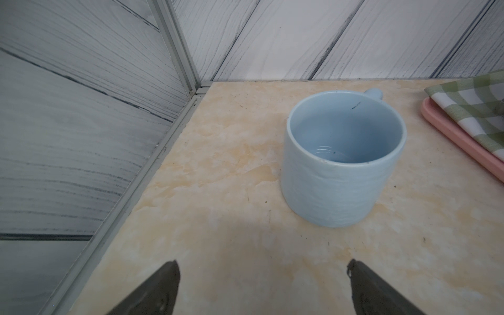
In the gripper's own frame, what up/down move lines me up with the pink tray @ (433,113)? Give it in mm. Go 38 mm up.
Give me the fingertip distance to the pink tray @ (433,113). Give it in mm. 310 mm away.
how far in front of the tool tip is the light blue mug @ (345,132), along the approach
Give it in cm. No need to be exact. Estimated 12 cm.
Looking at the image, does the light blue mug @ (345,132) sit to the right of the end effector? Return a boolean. true
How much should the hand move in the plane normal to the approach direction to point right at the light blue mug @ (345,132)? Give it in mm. It's 96 mm right and 31 mm up.
